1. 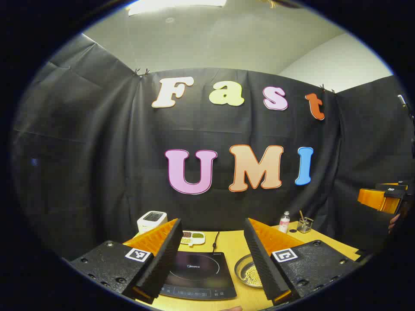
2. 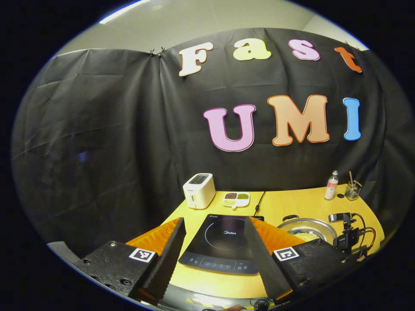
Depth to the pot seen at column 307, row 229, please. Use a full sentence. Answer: From the lens, the pot seen at column 307, row 229 is about 35.2 cm away.
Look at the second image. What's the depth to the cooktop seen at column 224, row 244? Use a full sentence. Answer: The depth of the cooktop seen at column 224, row 244 is 39.2 cm.
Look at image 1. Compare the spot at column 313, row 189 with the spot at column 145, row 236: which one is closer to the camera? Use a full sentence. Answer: Measured from the camera, the closer of the spot at column 313, row 189 and the spot at column 145, row 236 is the spot at column 145, row 236.
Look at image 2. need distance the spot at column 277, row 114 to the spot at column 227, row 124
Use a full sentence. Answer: Measured point to point, the spot at column 277, row 114 and the spot at column 227, row 124 are 28.2 cm apart.
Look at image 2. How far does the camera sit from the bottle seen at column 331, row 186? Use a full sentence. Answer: The range from the camera to the bottle seen at column 331, row 186 is 48.4 cm.
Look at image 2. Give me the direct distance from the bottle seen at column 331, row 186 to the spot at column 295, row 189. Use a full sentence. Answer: The distance from the bottle seen at column 331, row 186 to the spot at column 295, row 189 is 24.6 cm.
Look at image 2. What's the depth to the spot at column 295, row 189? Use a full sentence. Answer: From where the picture was taken, the spot at column 295, row 189 is about 70.4 cm away.
